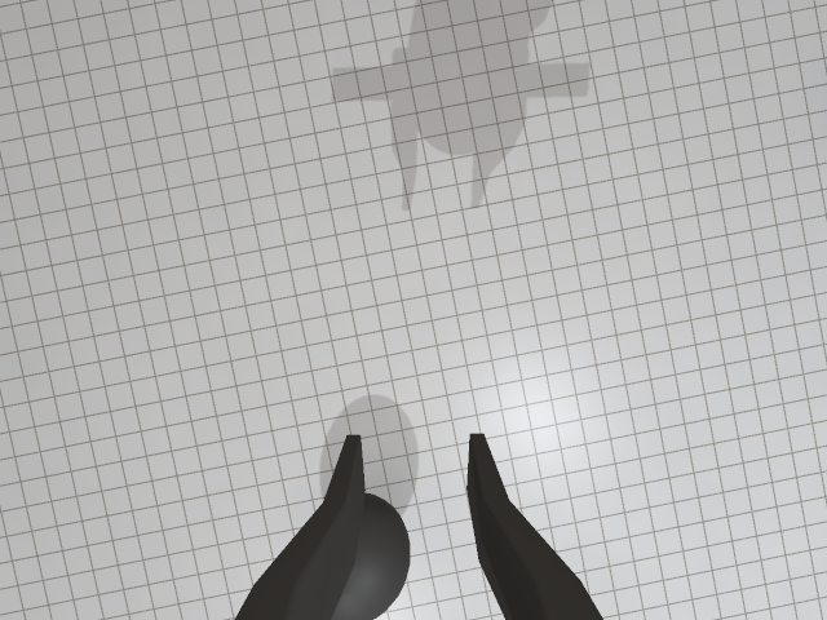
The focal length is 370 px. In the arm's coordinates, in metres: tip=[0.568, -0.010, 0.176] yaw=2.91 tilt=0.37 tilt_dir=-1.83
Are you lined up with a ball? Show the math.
Ball: at (376, 563)
Going straight down, the gripper lands at: (413, 389)
Offset right in the picture ≈ -0.018 m
Offset up in the picture ≈ -0.067 m
Picture right, in the arm's axes = (cos(yaw), sin(yaw)) = (cos(2.91), sin(2.91)) = (-0.973, 0.230)
Picture up, in the arm's axes = (-sin(yaw), cos(yaw)) = (-0.230, -0.973)
Move = offset right × picture right + offset up × picture up = -0.018 × (-0.973, 0.230) + (-0.067) × (-0.230, -0.973) = (0.033, 0.061) m
Goal = tip + move = (0.568, -0.010) + (0.033, 0.061) = (0.601, 0.051) m
Length of the move = √(0.033² + 0.061²) = 0.069 m
Lined up (within 0.02 m)? 0.069 ≥ 0.02, so no
